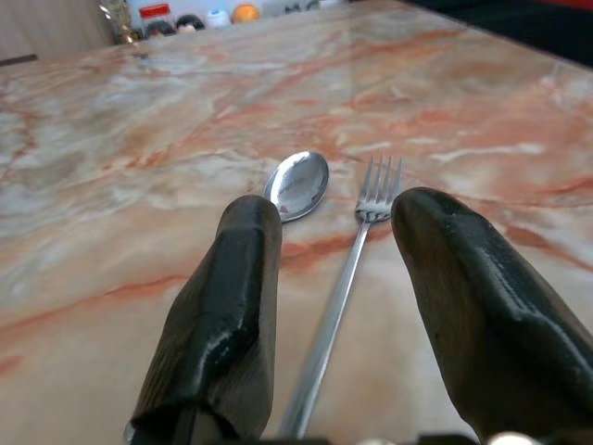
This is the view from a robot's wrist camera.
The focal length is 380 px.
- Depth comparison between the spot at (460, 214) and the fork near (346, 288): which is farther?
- The fork near (346, 288)
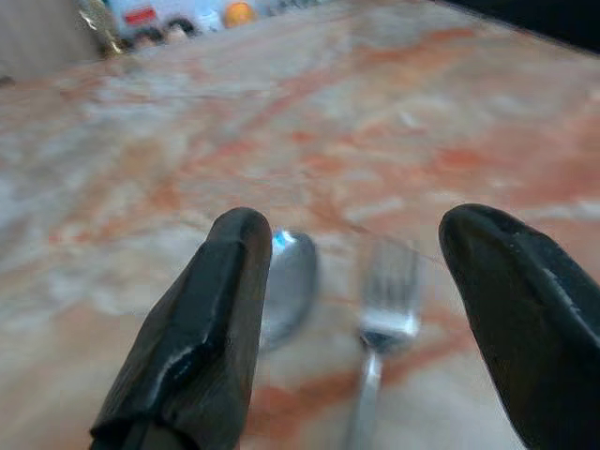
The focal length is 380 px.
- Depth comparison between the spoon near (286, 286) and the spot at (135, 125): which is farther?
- The spot at (135, 125)
